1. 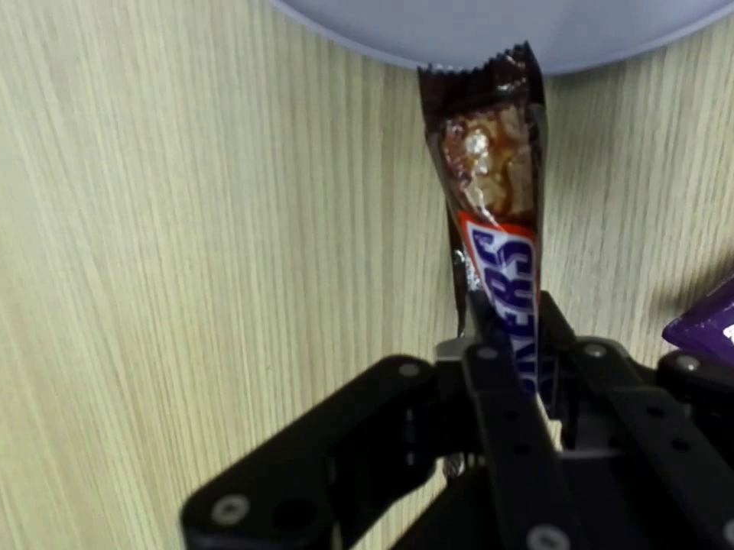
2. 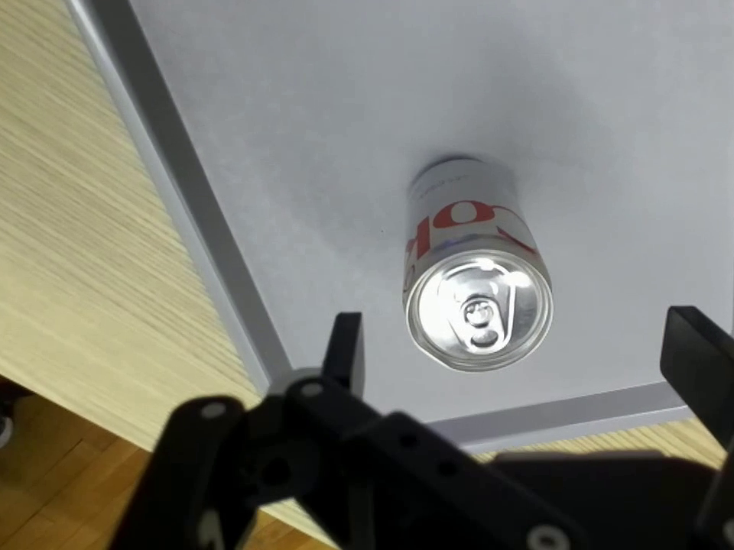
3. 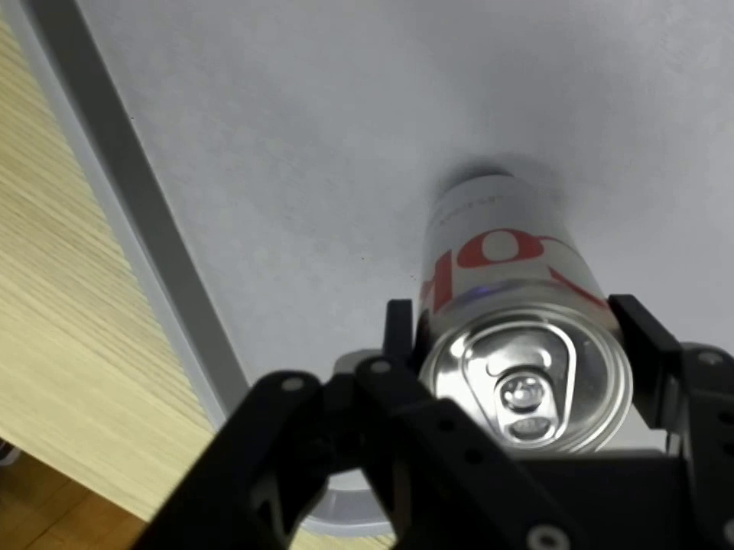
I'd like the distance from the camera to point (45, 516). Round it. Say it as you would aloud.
Sixty-one inches
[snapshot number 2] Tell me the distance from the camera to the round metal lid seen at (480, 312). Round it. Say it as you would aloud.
Eight inches
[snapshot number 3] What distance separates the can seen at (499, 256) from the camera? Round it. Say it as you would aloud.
Six inches
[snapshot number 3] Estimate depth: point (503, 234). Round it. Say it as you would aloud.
Seven inches
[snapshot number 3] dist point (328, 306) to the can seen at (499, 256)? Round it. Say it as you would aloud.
Five inches
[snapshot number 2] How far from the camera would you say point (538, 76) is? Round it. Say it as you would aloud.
Ten inches
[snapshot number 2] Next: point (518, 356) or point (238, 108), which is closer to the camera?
Point (518, 356)
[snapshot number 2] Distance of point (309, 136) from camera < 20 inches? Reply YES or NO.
YES
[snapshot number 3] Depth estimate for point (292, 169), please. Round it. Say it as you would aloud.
Ten inches
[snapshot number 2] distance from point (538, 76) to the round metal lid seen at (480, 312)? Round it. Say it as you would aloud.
Five inches
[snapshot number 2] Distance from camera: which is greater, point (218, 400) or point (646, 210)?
Point (646, 210)
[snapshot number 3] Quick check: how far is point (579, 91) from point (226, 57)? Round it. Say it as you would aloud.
Six inches
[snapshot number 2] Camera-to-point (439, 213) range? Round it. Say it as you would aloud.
Nine inches
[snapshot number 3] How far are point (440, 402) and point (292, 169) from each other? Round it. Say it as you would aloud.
Six inches
